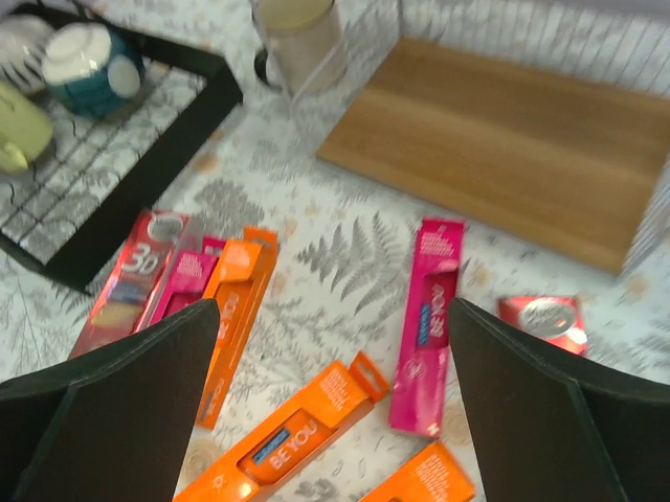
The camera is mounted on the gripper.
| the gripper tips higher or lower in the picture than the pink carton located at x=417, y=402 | higher |
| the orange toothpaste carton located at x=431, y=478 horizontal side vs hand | right |
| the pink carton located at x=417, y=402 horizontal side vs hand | right |
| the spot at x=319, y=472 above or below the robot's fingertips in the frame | below |
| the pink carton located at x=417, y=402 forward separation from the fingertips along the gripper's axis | 0.9 in |
